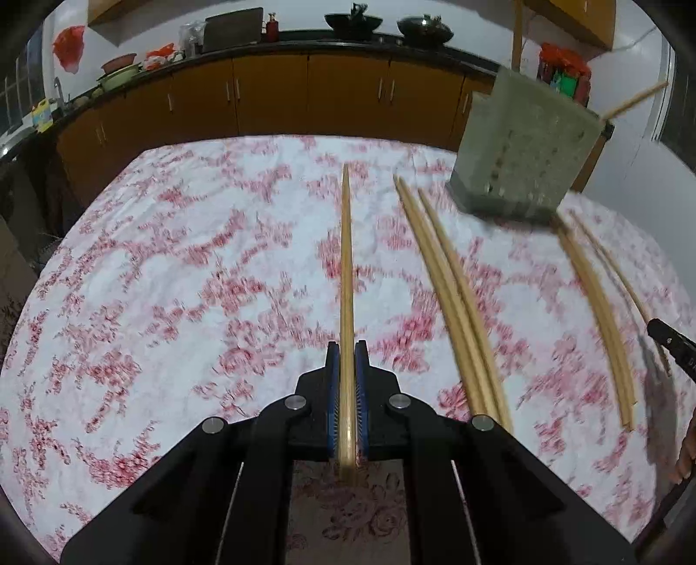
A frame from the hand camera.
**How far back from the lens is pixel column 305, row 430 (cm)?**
6.7 cm

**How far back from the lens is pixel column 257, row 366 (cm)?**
12.8 cm

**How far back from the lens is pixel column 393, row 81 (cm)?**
100.2 cm

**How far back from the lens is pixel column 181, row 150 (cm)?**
29.1 cm

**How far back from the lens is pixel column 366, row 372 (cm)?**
9.5 cm

